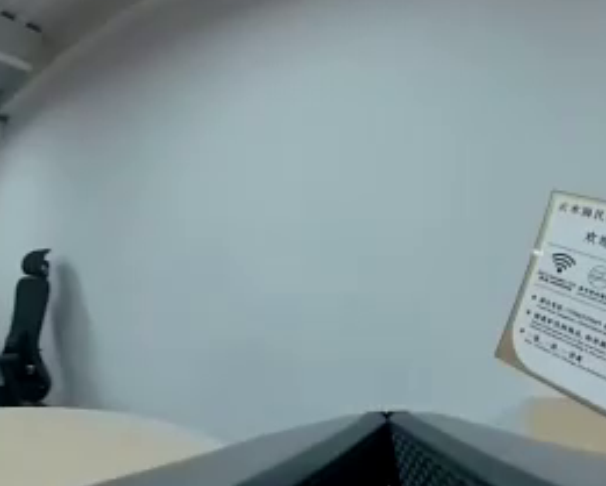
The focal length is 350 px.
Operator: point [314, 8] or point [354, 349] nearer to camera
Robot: point [354, 349]
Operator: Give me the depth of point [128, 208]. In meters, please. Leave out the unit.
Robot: 1.74
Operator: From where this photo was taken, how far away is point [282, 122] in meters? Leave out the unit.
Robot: 1.31
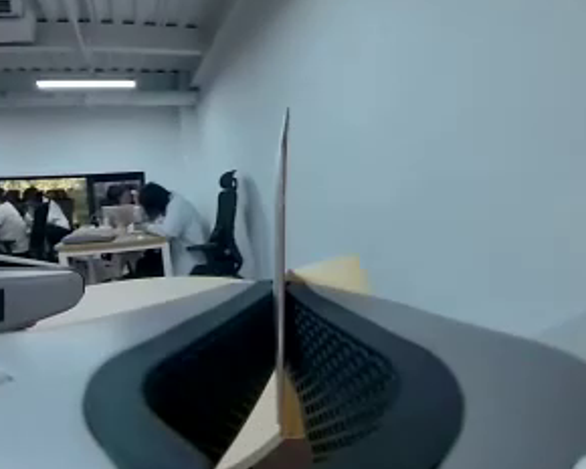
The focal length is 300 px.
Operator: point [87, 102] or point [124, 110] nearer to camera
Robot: point [87, 102]
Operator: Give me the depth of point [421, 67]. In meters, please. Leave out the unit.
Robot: 0.90
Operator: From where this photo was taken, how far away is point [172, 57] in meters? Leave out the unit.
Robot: 3.56
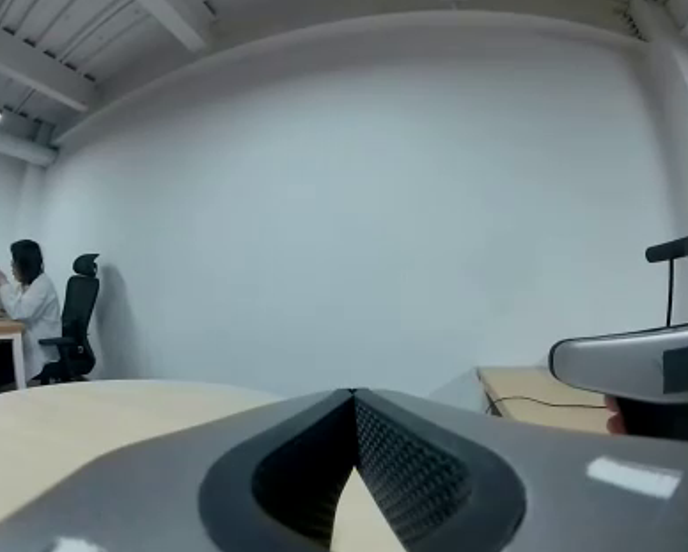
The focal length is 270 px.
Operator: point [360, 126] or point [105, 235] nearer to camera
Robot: point [360, 126]
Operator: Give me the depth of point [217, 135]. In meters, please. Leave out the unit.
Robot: 1.45
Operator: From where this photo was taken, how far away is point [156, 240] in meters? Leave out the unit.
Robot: 1.54
